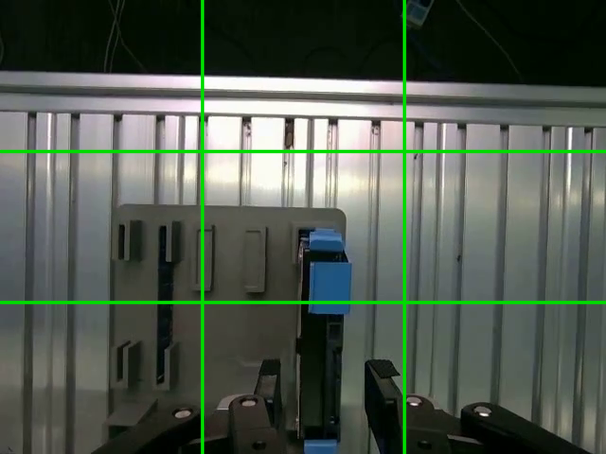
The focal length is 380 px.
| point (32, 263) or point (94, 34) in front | point (32, 263) |
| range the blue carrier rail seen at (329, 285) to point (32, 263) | 310 millimeters |
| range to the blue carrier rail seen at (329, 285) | 188 millimeters |
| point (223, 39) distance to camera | 1173 millimeters |
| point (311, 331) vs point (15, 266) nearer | point (311, 331) |
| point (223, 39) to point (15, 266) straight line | 1042 millimeters |
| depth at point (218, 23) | 1173 millimeters |
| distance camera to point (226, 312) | 339 millimeters |
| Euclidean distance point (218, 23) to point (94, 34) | 398 millimeters |
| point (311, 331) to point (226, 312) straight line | 166 millimeters |
